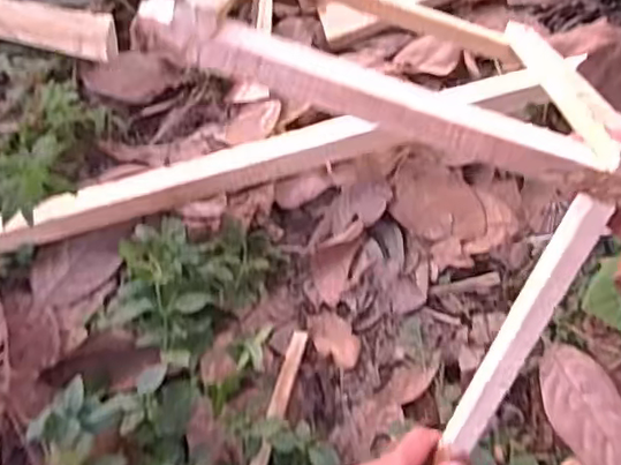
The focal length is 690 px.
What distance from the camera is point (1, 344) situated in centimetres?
76.8

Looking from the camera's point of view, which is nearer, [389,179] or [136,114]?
[389,179]

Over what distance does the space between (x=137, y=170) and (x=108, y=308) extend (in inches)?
6.86

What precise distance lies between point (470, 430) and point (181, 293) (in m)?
0.344

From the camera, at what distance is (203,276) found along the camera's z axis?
2.412 ft

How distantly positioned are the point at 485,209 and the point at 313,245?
19.8cm

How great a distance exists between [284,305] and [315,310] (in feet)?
0.116

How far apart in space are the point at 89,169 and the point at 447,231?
42.5 cm

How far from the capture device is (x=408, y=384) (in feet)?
2.351

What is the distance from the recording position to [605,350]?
2.190 feet

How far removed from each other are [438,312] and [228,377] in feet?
0.714

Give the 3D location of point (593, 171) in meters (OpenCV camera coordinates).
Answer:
(0.157, -0.033, 0.362)

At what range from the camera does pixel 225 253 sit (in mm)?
771

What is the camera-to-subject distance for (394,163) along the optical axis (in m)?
0.791

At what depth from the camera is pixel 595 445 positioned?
0.619 meters

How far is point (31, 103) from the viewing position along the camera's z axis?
851 mm

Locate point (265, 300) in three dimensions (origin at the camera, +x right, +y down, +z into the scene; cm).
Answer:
(-4.4, 6.9, 78.6)

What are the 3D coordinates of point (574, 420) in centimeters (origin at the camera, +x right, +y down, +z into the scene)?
(24.4, 17.0, 63.7)

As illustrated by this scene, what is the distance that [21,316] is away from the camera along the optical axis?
0.777m
